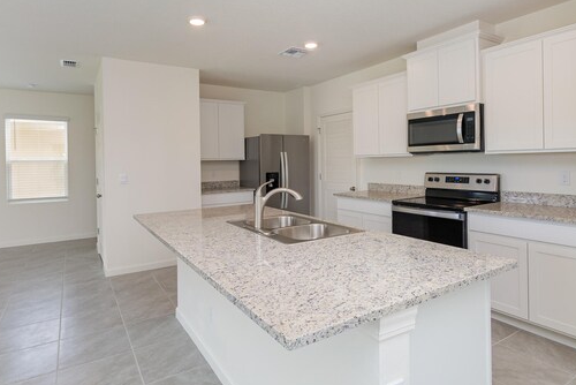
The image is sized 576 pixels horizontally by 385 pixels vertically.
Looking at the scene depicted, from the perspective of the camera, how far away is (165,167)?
4291 millimetres

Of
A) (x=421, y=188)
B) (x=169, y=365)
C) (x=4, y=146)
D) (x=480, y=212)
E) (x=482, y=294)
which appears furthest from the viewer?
(x=4, y=146)

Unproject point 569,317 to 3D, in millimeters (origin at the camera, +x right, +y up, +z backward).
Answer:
(1834, -810, -2413)

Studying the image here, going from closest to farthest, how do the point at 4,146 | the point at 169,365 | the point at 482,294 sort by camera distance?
the point at 482,294, the point at 169,365, the point at 4,146

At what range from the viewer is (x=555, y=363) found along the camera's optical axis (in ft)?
7.61

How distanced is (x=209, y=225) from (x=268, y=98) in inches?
161

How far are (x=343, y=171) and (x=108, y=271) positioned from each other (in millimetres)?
3258

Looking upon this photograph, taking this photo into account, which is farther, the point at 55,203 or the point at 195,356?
the point at 55,203

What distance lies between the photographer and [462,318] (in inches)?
56.6

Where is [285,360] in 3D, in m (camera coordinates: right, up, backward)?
(-0.01, -0.69, -1.50)

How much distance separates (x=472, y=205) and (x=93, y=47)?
12.6ft

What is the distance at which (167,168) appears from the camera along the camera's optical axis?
431cm

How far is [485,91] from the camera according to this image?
298cm

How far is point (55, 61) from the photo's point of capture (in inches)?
153

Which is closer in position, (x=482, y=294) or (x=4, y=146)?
(x=482, y=294)

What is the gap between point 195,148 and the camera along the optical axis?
14.7 ft

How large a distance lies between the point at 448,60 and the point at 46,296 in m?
4.39

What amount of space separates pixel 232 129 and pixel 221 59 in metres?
1.33

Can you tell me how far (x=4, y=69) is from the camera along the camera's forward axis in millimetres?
4163

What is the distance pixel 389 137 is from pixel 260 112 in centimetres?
259

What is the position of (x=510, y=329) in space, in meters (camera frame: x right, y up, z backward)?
(1.67, -1.02, -2.77)

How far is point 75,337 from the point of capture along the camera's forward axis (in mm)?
2696

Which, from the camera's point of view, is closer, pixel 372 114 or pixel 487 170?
pixel 487 170
